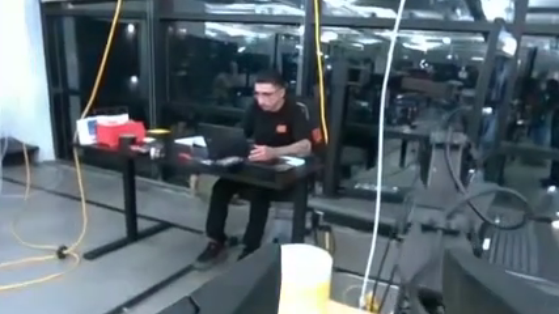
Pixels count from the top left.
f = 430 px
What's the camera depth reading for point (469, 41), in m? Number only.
3.29
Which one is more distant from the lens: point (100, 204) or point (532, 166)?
point (100, 204)
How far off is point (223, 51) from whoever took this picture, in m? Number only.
4.03
